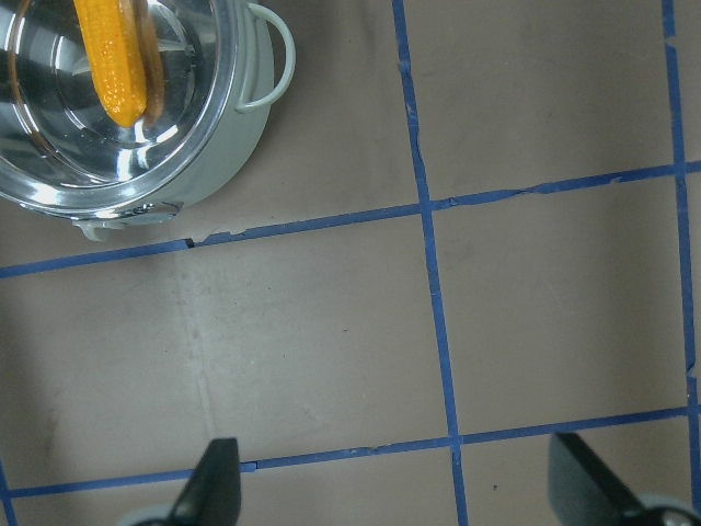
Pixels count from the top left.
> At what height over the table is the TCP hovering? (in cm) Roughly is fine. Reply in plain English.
To bring its tips level with the table, the hand must descend 34 centimeters.
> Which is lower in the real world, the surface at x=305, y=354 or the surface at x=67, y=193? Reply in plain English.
The one that's lower is the surface at x=305, y=354.
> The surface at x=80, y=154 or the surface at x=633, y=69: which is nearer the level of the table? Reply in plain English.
The one that's lower is the surface at x=633, y=69.
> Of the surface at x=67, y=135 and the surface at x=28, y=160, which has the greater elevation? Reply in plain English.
Of the surface at x=67, y=135 and the surface at x=28, y=160, the surface at x=28, y=160 is higher.
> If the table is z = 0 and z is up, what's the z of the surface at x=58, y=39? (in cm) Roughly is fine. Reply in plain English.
Relative to the table, the height of the surface at x=58, y=39 is 5 centimeters.
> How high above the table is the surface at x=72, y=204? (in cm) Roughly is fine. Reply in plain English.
The surface at x=72, y=204 is 12 centimeters above the table.
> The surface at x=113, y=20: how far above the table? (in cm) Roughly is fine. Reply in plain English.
Relative to the table, the height of the surface at x=113, y=20 is 9 centimeters.
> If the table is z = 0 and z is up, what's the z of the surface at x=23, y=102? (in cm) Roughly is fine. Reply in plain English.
Measured up from the table, the surface at x=23, y=102 is at 8 centimeters.
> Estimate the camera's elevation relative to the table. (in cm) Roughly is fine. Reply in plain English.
The lens's height over the table is 49 centimeters.
